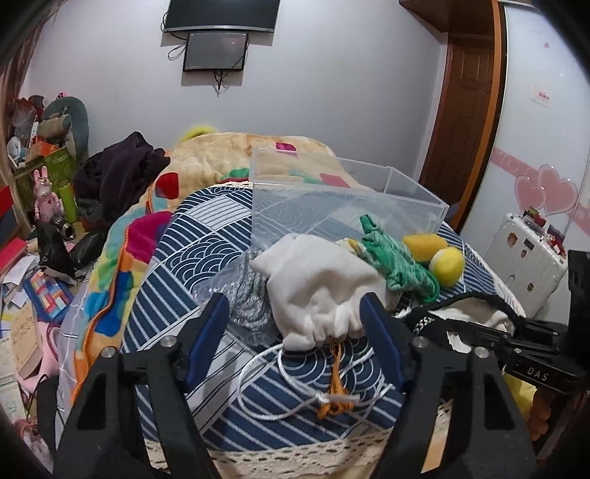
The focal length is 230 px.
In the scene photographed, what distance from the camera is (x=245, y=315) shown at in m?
0.15

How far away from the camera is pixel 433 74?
1.51 m

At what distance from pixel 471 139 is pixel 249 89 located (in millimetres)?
1876

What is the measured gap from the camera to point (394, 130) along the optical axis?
1797 millimetres

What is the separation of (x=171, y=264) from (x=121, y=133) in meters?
1.58

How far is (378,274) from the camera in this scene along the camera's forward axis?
0.15 metres

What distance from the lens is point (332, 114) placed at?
1.55 meters

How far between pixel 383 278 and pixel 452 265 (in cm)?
12.2

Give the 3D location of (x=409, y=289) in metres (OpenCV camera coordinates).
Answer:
(0.088, 0.040, 0.156)

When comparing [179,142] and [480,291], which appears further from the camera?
[179,142]

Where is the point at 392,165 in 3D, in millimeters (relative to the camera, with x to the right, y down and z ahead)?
(967, -723, 2032)

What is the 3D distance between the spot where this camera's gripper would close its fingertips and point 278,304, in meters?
0.01

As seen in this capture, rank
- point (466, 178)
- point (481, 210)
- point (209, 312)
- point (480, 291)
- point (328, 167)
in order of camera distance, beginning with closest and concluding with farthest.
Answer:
point (209, 312) → point (480, 291) → point (328, 167) → point (481, 210) → point (466, 178)

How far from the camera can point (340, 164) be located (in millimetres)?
363

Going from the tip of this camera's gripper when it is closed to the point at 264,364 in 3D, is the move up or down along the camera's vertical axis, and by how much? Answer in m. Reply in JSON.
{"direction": "down", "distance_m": 0.049}

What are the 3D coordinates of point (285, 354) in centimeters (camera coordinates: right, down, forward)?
(-0.7, 8.0, 14.2)

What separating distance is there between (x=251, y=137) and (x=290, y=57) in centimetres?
95.7

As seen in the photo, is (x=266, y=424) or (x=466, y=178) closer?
(x=266, y=424)

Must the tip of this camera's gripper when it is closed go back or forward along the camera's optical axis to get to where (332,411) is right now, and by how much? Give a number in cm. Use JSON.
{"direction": "back", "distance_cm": 3.4}

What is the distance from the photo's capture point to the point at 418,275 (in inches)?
6.09

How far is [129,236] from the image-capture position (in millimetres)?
407

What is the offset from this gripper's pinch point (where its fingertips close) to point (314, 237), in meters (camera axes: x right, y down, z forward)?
(0.014, -0.035, 0.028)

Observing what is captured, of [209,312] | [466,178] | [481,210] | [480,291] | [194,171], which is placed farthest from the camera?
[466,178]

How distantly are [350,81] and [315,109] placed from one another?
384 mm

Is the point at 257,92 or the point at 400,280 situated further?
the point at 257,92

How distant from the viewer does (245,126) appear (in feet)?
4.66

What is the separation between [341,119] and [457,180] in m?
1.20
